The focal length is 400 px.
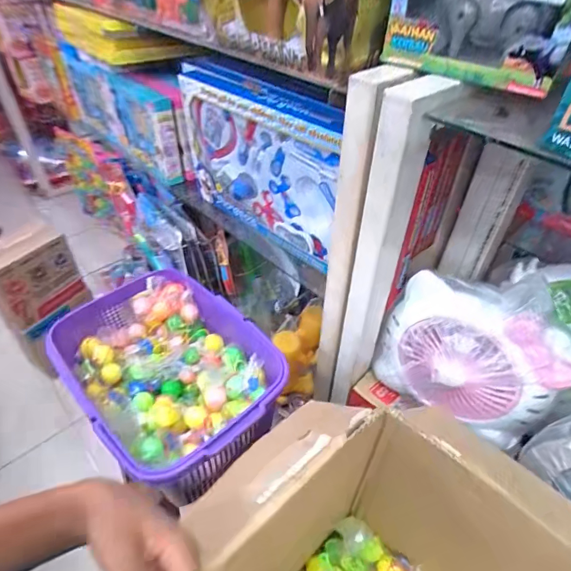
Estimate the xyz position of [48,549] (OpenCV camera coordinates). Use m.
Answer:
(-0.183, 0.204, 0.308)

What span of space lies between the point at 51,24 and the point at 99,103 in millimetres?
247

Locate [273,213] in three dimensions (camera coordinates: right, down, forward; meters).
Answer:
(-0.025, -0.145, 0.810)

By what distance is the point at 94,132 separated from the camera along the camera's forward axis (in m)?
1.28

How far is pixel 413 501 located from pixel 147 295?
26.36 inches

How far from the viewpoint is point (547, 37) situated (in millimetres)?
380

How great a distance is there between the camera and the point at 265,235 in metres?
0.82

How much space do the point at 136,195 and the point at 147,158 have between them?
0.978 ft

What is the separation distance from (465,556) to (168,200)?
1.06m

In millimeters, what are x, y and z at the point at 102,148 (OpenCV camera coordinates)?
(-591, -441, 1287)

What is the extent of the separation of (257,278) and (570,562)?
88.6 centimetres

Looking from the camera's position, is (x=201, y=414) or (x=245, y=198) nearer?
(x=201, y=414)

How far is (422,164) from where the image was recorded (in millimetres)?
478

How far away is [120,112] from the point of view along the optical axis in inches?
41.45

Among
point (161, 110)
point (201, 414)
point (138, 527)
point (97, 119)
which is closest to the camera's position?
point (138, 527)

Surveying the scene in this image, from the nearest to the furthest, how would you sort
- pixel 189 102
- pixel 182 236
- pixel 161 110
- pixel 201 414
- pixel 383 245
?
pixel 383 245, pixel 201 414, pixel 189 102, pixel 161 110, pixel 182 236

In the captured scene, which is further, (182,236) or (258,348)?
(182,236)

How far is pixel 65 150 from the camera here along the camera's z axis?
154.1cm

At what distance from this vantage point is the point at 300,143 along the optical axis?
2.125 feet

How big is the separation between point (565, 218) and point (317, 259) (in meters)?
0.51

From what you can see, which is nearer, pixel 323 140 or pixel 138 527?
pixel 138 527

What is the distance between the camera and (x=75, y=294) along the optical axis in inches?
62.67

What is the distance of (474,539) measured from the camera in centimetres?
76.0
